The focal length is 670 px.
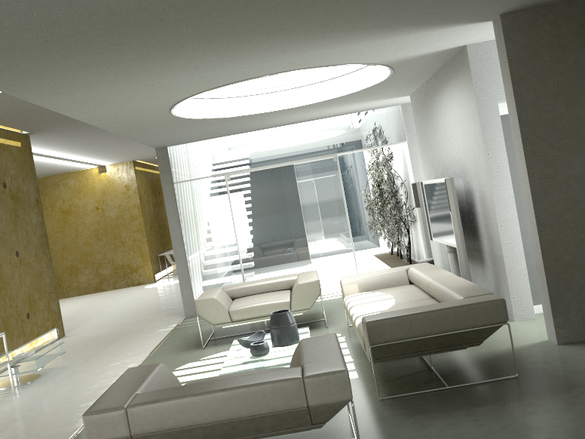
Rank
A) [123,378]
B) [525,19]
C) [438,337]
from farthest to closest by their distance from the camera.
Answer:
1. [525,19]
2. [438,337]
3. [123,378]

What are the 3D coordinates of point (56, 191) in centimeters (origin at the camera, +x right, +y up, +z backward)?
(-627, 75, -1762)

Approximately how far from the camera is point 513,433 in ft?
12.6

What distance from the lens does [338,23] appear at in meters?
4.73

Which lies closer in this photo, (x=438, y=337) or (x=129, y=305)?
(x=438, y=337)

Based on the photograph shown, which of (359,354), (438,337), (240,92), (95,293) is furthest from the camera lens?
(95,293)

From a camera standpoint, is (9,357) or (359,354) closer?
(359,354)

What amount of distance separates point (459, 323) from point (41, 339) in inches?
282

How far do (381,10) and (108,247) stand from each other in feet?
47.0

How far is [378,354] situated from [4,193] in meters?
6.65

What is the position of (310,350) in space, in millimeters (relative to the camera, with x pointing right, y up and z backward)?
(115, -817, -4201)

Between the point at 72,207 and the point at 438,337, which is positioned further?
the point at 72,207

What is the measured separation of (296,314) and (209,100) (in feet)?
9.19

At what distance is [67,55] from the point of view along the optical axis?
428 cm

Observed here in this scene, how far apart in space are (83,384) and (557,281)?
476cm

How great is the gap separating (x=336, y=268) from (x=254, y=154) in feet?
7.19

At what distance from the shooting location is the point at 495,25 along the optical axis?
5.53 metres

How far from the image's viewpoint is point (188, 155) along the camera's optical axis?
34.3 feet

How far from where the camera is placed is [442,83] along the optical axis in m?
7.62

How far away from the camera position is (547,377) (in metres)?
4.72

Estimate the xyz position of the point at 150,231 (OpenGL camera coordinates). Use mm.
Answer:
(-3906, -320, -18272)

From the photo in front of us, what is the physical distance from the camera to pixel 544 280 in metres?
5.49

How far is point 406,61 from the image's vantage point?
6.76 metres
